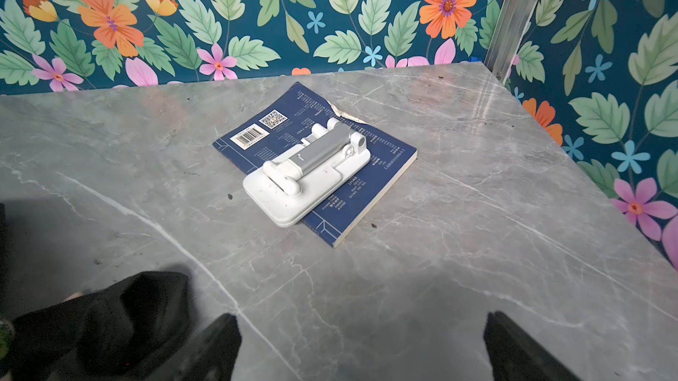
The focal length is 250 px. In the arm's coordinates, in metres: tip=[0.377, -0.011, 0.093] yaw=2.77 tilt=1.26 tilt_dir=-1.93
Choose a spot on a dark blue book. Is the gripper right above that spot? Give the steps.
Dark blue book: at (275, 129)
Spot straight below the gripper: (363, 372)
Offset right in the picture ≈ -0.097 m
Offset up in the picture ≈ 0.213 m
Picture right, in the arm's axes = (cos(yaw), sin(yaw)) = (cos(2.77), sin(2.77)) = (-0.932, 0.363)
Picture up, in the arm's axes = (-sin(yaw), cos(yaw)) = (-0.363, -0.932)
Move = offset right × picture right + offset up × picture up = -0.097 × (-0.932, 0.363) + 0.213 × (-0.363, -0.932) = (0.013, -0.234) m
New position = tip + move = (0.377, -0.011) + (0.013, -0.234) = (0.390, -0.245) m
Distance to move = √(0.013² + (-0.234)²) = 0.234 m
Lined up (within 0.02 m)? 0.234 ≥ 0.02, so no
